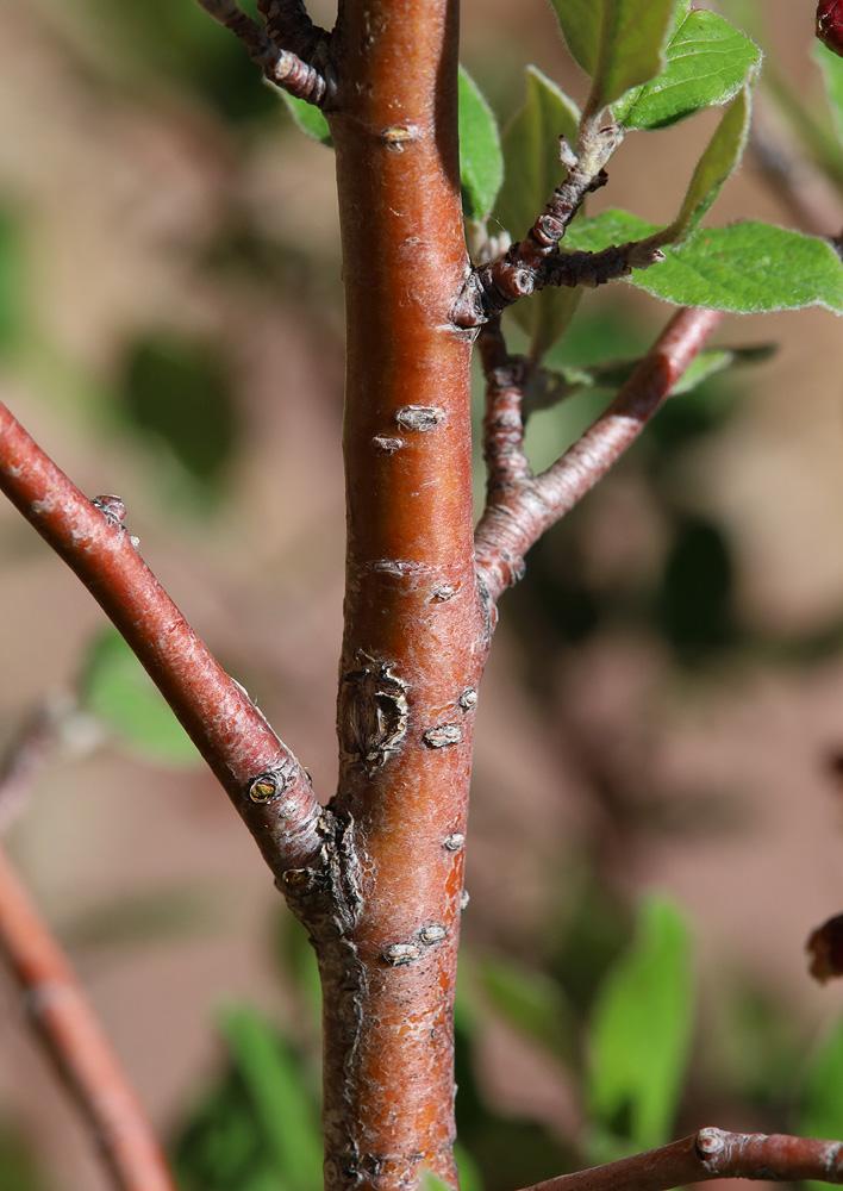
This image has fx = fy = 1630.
A gripper closing on the thin twig at pixel (585, 455) needs an opening of about 0.2in.
End to end, the green leaf at pixel (536, 193) spans about 1.4in.
The range from the camera to the thin twig at pixel (585, 455) is 7.8in.
The 3D distance between the green leaf at pixel (536, 193) and the thin twig at pixel (585, 455) comes to 1.4in.
